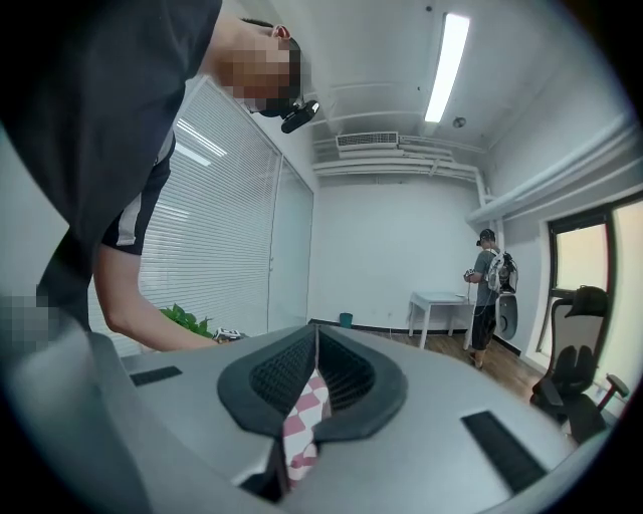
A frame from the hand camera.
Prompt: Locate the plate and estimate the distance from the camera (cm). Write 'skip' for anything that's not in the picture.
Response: skip

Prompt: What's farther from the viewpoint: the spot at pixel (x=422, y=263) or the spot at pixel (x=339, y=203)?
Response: spot at pixel (x=339, y=203)

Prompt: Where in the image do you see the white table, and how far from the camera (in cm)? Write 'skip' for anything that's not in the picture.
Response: (x=437, y=301), 160 cm

